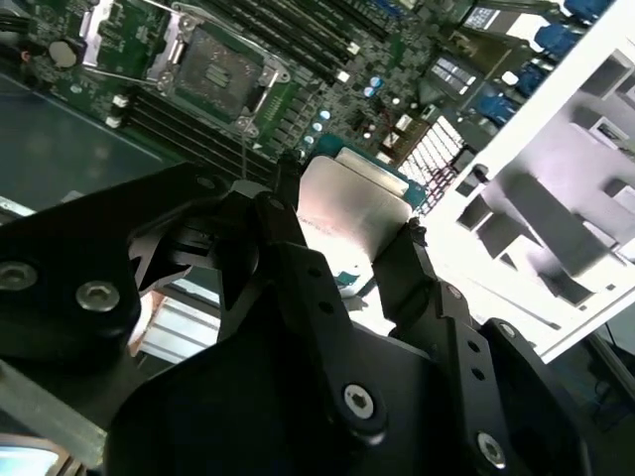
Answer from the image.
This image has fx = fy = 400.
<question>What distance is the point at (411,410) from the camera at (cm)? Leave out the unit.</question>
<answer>7.3</answer>
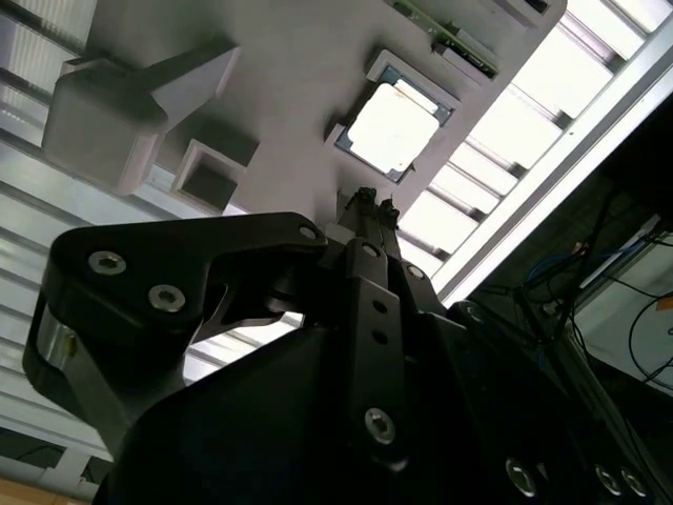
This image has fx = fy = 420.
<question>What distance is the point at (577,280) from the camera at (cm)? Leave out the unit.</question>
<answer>108.5</answer>
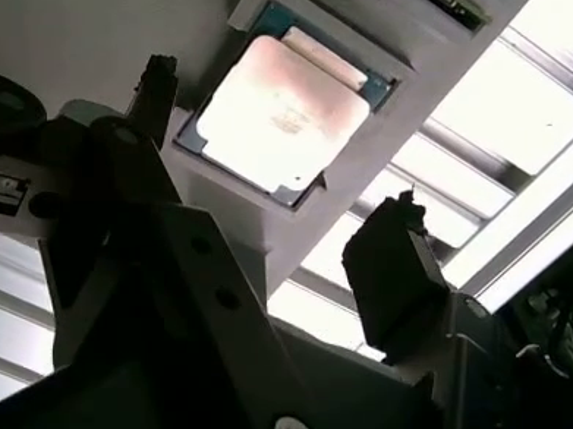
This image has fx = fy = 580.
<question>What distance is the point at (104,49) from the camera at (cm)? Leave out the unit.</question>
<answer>17.7</answer>
